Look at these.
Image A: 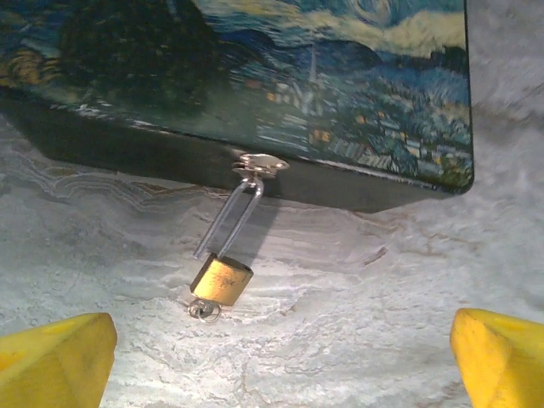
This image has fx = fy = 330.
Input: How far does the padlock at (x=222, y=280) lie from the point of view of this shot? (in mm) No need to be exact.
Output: 195
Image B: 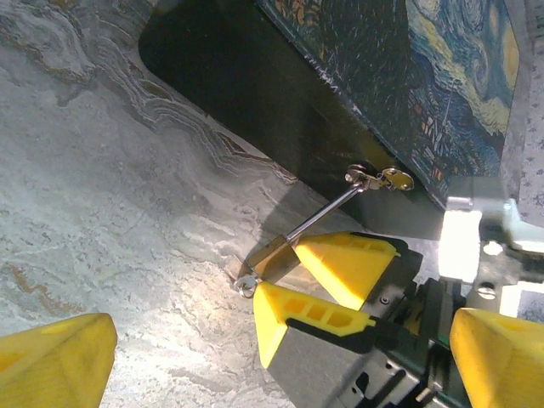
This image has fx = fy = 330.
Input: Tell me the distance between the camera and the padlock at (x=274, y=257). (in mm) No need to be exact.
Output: 192
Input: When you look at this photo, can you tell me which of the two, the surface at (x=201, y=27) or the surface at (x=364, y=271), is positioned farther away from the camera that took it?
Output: surface at (x=364, y=271)
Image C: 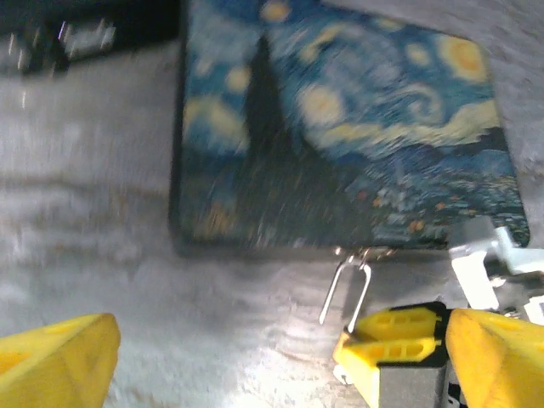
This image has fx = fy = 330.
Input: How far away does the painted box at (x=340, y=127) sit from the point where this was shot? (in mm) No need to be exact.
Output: 209
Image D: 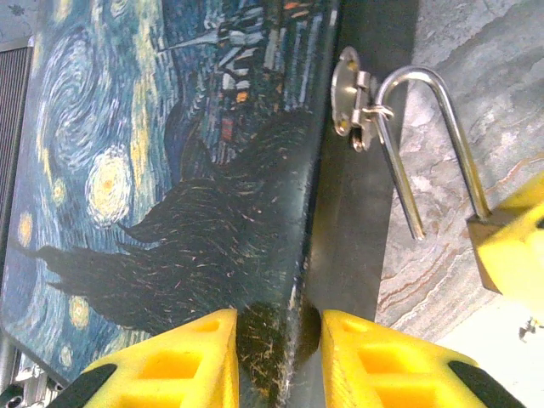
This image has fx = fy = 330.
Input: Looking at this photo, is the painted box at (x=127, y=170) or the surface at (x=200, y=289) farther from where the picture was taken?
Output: painted box at (x=127, y=170)
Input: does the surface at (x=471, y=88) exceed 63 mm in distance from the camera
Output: Yes
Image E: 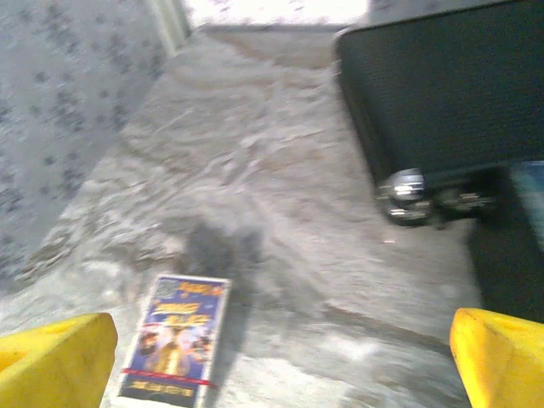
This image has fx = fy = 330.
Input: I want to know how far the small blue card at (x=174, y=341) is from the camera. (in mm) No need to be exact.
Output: 227
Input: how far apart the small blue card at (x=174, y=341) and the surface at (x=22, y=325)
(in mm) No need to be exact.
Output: 146
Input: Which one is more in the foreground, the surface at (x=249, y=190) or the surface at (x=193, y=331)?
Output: surface at (x=193, y=331)
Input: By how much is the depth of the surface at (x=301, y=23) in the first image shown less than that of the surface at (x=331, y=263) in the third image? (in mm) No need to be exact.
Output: 108
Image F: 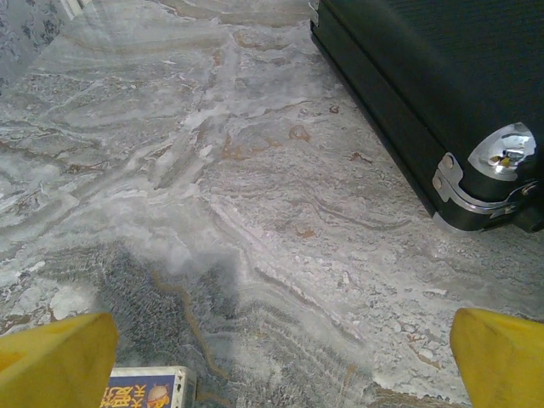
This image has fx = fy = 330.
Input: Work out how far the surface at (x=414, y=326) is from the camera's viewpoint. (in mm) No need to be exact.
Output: 144
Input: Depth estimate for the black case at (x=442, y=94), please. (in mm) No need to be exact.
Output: 142
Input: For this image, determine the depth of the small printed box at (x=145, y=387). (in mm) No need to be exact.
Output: 118
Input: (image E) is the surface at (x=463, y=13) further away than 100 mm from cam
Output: Yes
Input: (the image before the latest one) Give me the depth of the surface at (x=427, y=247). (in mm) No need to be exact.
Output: 258
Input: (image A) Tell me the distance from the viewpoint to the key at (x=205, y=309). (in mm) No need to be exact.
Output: 208
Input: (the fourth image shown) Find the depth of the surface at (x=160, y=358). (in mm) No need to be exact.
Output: 70
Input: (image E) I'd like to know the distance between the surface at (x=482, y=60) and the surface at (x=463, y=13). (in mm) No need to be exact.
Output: 77
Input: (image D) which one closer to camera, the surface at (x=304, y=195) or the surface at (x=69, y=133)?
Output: surface at (x=304, y=195)
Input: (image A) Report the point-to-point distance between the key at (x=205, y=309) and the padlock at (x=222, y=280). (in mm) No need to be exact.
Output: 28
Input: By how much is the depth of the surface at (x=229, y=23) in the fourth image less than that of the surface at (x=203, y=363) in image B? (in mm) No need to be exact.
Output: 92
